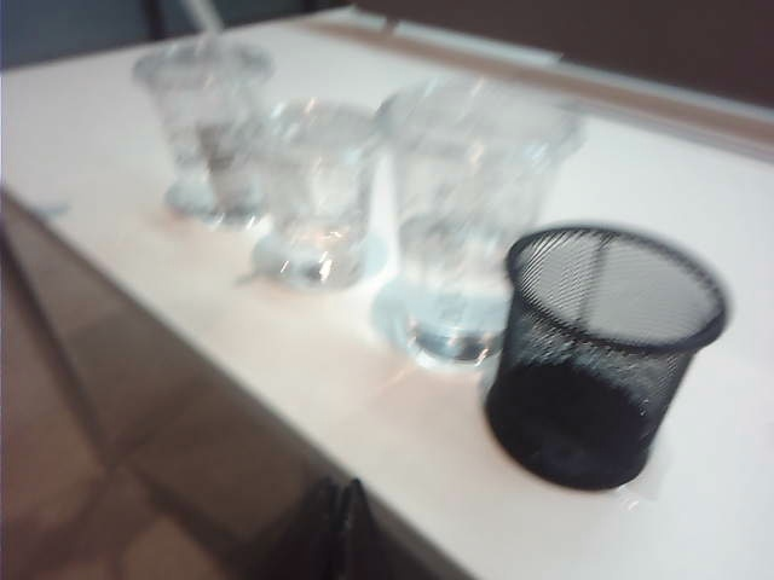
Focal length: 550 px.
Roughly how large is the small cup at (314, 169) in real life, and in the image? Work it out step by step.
Actual size ~ 12.5 cm
Opposite edges: (299, 288), (323, 103)
Size in pixels = sqrt((323 - 299)**2 + (288 - 103)**2) = 187 px
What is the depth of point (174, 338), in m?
0.344
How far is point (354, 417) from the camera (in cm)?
29.6
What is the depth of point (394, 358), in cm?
33.4
